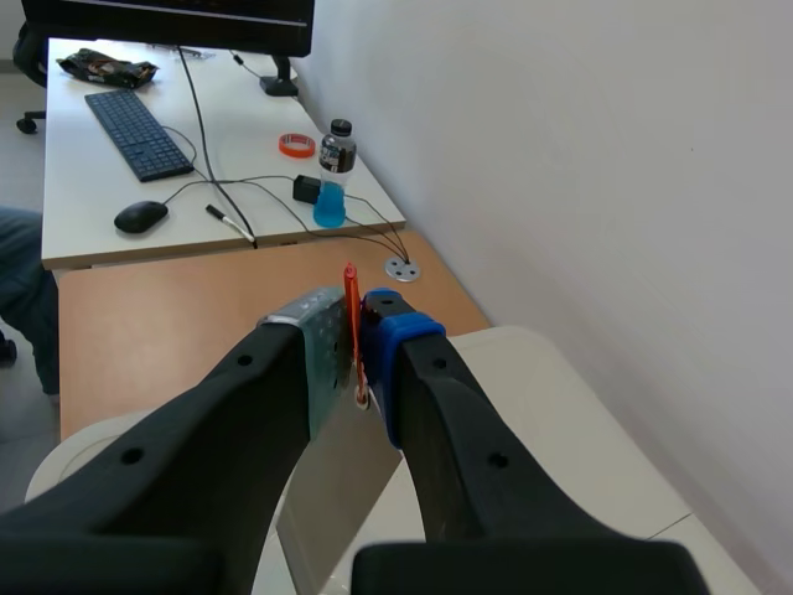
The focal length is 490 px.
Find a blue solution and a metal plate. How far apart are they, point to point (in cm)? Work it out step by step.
Blue solution: pixel (328, 210), depth ≈ 101.8 cm
Metal plate: pixel (398, 269), depth ≈ 98.4 cm
Difference in the image plane ≈ 19.3 cm
Depth difference = 101.8 - 98.4 = 3.4 cm
Distance = sqrt(difference in the image plane^2 + depth difference^2) = sqrt(19.3^2 + 3.4^2) = 19.6 cm
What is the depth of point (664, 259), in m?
0.60
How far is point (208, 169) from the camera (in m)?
1.08
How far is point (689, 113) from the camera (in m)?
0.55
